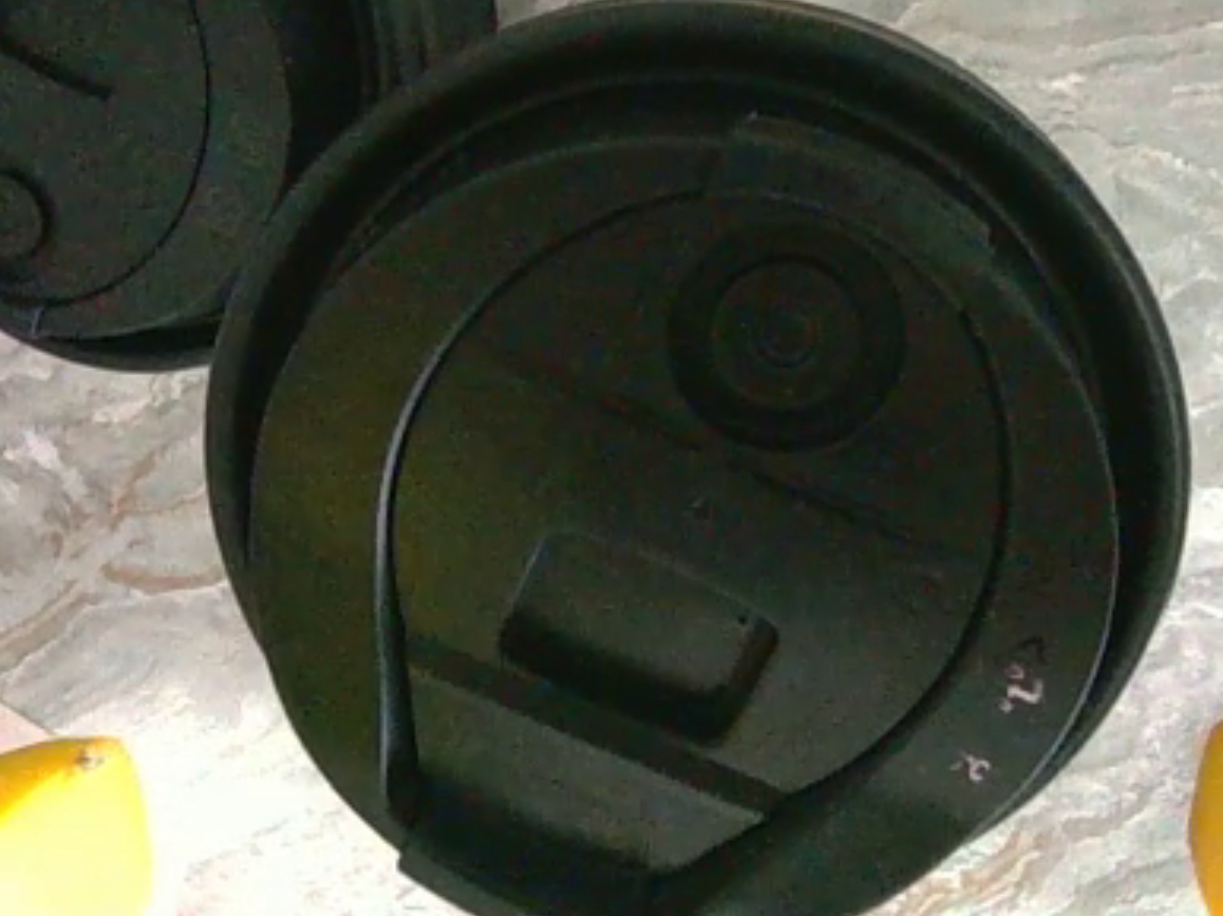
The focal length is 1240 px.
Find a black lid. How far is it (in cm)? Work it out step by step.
Pixel: (698, 426)
Opposite edges: (302, 735), (1081, 190)
Size in the image = sqrt((1081 - 302)^2 + (735 - 190)^2) = 951 px
Real size ≈ 8.2 cm
Depth = focal length * real size / size in the image = 1240 * 8.2 / 951 = 10.7 cm
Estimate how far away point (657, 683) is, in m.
0.106
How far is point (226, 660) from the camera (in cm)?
25.1
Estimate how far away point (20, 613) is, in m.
0.252
